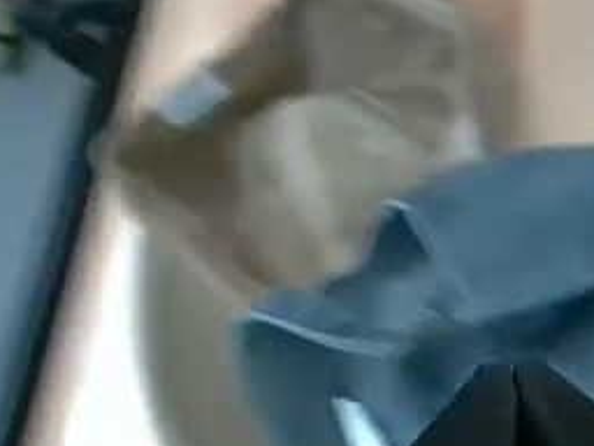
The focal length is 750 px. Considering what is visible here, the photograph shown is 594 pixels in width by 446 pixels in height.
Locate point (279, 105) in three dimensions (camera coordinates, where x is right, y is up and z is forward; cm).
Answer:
(-0.7, 5.8, 38.8)

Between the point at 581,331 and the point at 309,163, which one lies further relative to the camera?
the point at 309,163

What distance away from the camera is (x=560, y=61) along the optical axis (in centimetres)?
32.7

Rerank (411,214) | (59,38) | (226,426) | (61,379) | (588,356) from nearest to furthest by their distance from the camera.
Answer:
(588,356) < (411,214) < (226,426) < (61,379) < (59,38)

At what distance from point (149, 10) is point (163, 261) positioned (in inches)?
11.63

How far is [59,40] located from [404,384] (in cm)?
46.4

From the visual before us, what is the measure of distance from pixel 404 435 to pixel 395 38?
199mm

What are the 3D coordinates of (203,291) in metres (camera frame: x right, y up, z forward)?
(-0.039, -0.030, 0.338)

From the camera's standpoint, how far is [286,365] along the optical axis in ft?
0.79

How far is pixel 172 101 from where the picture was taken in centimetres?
38.1

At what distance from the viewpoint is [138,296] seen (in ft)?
1.04

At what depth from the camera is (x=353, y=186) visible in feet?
1.13

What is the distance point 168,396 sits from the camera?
29.4 centimetres

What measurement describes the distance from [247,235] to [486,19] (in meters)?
0.16

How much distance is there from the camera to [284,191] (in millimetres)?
364

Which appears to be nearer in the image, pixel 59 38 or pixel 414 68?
pixel 414 68

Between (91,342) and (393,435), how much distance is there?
0.820 ft

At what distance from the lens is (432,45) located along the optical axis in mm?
338

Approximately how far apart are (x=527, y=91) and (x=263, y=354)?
0.579 ft

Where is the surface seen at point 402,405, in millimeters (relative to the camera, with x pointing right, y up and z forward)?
(33, -57, 233)

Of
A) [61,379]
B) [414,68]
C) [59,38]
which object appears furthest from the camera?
[59,38]

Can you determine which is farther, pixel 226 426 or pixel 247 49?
pixel 247 49

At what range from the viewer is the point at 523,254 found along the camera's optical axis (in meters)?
0.24
